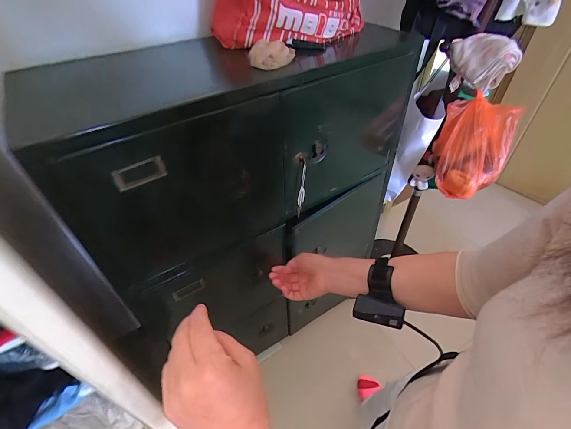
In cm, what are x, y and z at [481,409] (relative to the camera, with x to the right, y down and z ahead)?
(14.8, 14.8, 23.2)

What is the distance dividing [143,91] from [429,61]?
2.949 feet

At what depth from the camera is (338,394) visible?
5.285 ft

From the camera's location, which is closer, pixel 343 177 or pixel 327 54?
pixel 327 54

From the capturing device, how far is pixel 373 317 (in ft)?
1.46

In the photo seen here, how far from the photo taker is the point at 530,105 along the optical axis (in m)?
1.79

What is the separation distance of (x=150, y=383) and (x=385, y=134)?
1.12 metres

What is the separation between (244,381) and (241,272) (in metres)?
0.65

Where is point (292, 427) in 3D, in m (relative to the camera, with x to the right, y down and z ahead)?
(0.035, 1.052, 1.514)

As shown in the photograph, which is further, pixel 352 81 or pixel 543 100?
pixel 543 100

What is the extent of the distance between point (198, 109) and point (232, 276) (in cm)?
52.8

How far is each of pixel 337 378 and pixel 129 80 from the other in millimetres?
1617

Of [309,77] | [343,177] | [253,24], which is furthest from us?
[343,177]

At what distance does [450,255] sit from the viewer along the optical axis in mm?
439

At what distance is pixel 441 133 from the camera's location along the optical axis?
1.02 m

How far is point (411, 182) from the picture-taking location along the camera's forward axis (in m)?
1.20

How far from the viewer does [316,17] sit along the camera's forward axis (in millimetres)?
732

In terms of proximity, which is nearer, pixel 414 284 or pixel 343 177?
pixel 414 284

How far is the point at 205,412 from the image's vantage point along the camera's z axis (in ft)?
0.81

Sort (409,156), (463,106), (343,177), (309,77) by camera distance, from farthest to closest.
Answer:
(343,177) > (409,156) > (463,106) > (309,77)

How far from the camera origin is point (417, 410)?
36.1 centimetres

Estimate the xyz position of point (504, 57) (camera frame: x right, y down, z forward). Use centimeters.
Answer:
(57.9, -41.6, 81.2)

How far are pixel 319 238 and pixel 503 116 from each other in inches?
28.01
